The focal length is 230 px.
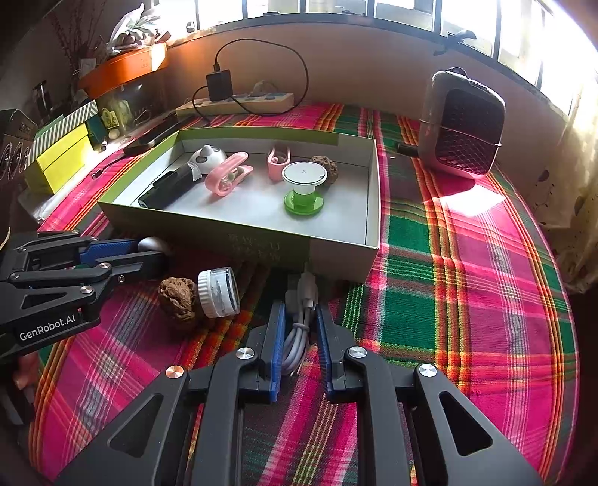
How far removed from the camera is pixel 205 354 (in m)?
0.11

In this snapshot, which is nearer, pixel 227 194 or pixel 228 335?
pixel 228 335

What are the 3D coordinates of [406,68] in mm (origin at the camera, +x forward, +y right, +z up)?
(312, 217, 365)

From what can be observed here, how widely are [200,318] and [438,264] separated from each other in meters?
0.17

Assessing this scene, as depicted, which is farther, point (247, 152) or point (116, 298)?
point (247, 152)

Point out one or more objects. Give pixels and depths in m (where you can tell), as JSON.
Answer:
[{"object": "walnut", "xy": [178, 297], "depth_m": 0.106}, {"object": "green cardboard box", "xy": [336, 258], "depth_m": 0.129}, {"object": "green-and-white spool", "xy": [304, 187], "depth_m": 0.161}, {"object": "small white-capped jar", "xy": [219, 294], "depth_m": 0.111}, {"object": "coiled white cable", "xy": [297, 337]}, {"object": "black charger", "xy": [218, 85], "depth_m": 0.358}]

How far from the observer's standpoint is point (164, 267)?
139 millimetres

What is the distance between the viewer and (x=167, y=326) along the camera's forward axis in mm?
123

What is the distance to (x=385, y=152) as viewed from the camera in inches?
10.43

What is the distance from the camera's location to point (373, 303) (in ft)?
0.44

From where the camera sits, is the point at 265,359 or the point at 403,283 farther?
the point at 403,283

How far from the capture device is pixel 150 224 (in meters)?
0.15

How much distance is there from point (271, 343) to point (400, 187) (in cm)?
20.1

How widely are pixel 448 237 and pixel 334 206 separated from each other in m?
0.10

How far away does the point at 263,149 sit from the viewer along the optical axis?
24.1cm

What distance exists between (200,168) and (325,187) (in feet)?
0.42

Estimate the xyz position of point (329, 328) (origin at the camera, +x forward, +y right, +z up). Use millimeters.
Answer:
(94, 14, -33)

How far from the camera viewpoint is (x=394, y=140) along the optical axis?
29.9 cm
